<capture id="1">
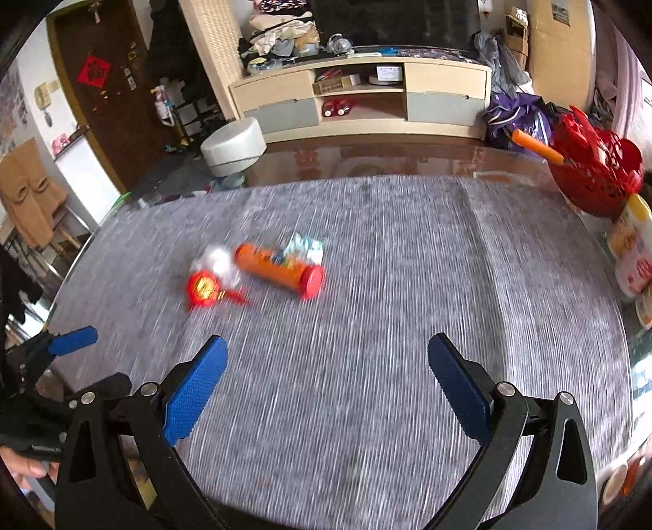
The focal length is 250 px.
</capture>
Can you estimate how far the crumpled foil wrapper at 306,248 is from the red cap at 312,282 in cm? approx. 3.8 cm
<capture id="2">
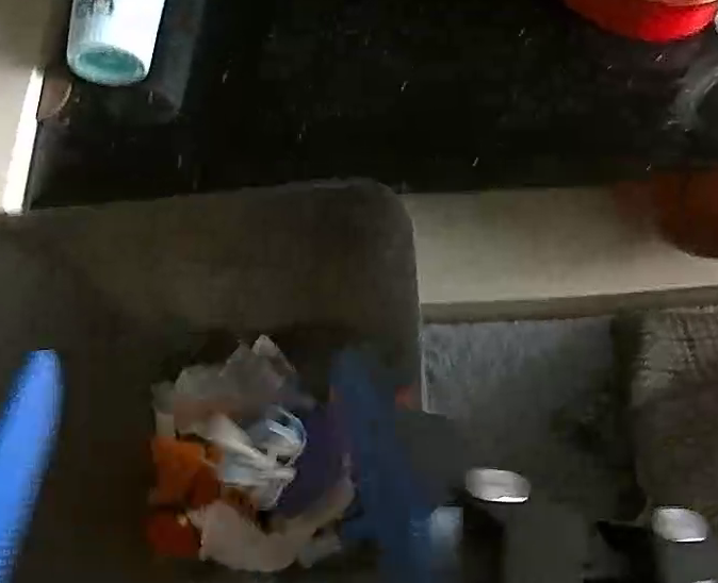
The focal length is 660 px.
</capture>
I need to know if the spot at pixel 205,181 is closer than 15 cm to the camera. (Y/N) N
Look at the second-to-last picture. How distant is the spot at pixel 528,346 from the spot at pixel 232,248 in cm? approx. 34.0 cm
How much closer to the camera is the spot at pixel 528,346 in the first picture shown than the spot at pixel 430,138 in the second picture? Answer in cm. 9.6 cm
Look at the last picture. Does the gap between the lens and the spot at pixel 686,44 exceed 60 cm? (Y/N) N
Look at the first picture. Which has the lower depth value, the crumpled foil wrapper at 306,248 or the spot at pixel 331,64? the crumpled foil wrapper at 306,248
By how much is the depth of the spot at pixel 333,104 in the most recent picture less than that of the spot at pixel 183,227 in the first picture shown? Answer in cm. 9.5 cm
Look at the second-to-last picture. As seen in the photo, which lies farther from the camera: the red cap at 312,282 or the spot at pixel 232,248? the spot at pixel 232,248
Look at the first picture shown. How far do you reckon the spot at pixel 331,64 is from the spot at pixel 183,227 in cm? approx. 126.1 cm
